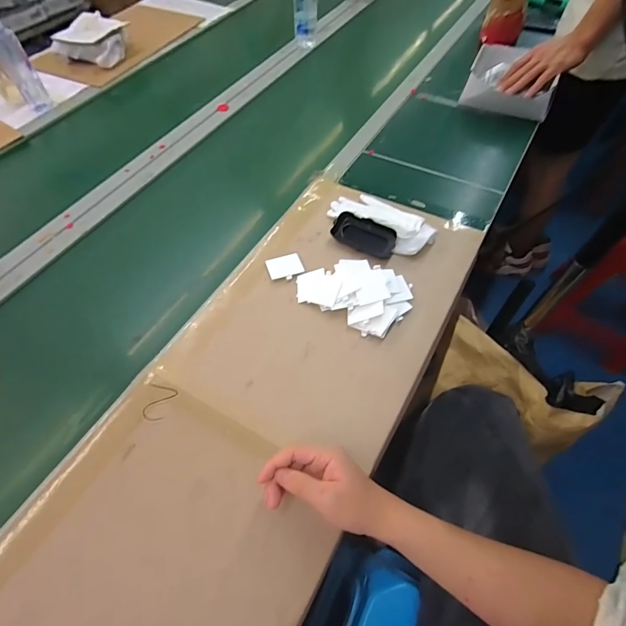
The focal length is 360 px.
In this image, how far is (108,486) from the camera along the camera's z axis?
16.13 inches

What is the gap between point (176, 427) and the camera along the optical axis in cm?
45.1

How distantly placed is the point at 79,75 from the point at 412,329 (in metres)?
1.144

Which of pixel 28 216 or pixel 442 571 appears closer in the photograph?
pixel 442 571

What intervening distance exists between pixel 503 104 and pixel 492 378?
62.6 cm

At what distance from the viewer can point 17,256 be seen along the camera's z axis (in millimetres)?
643

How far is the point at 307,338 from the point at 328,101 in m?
1.091

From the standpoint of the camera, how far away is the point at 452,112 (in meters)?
0.906

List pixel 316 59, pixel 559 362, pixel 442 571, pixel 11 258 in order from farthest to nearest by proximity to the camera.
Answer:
1. pixel 559 362
2. pixel 316 59
3. pixel 11 258
4. pixel 442 571

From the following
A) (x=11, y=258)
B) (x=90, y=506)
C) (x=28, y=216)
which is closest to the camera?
(x=90, y=506)

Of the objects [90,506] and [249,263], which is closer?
[90,506]

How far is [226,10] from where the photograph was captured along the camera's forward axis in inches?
50.28

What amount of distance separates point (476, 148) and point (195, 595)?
39.90 inches

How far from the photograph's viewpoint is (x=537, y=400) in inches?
23.94

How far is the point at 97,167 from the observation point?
1.056 m

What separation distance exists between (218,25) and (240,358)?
1270mm

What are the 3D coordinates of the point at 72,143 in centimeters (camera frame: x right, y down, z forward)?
(-64.3, -44.7, 99.3)

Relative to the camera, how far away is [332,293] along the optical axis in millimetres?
559

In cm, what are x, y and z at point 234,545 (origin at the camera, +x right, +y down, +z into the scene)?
(-8.9, 26.4, 39.1)

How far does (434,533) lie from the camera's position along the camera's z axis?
344 millimetres

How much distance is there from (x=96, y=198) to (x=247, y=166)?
0.400 metres

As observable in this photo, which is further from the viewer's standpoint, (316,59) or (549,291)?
(316,59)

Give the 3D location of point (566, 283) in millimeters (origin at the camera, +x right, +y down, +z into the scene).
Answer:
(485, -54, 707)
